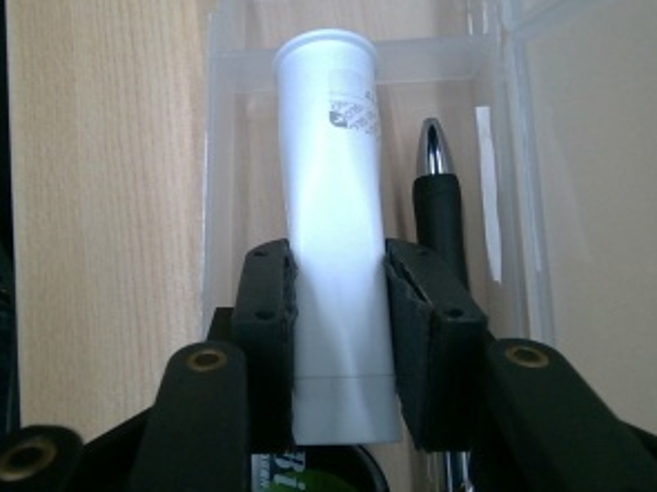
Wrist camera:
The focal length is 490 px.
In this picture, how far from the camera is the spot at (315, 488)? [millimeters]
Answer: about 85 mm
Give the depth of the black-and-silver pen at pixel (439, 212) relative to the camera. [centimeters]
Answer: about 12.0 cm
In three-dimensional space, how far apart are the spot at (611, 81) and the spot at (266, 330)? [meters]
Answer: about 0.120 m
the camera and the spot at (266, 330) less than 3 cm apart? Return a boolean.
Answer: false
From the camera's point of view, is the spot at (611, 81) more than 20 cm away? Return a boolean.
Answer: false
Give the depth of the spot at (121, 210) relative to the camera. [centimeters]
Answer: about 13.5 cm
